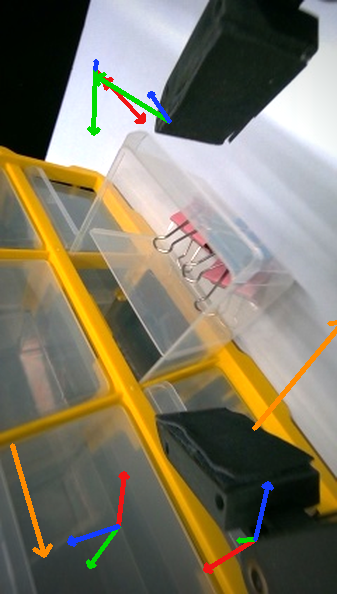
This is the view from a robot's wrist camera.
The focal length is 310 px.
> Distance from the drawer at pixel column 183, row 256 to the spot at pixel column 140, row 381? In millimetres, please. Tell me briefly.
Roughly 125 mm.
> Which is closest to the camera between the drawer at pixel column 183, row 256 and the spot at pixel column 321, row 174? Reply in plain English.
The spot at pixel column 321, row 174, by the look of it.
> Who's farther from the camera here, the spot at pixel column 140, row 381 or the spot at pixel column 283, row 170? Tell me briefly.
the spot at pixel column 283, row 170
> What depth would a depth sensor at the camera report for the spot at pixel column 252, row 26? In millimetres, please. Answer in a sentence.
I'd say 61 mm.
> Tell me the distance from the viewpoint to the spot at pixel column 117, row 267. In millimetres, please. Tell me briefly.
Approximately 215 mm.
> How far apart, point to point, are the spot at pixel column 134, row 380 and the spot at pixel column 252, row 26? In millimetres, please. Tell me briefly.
roughly 162 mm
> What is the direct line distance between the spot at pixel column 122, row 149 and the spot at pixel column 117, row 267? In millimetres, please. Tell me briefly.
Just about 76 mm.
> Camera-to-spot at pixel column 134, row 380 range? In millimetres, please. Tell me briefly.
About 180 mm.
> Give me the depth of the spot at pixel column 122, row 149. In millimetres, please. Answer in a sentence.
Its depth is about 188 mm.
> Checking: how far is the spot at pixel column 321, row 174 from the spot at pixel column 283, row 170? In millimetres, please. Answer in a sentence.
That's roughly 28 mm.
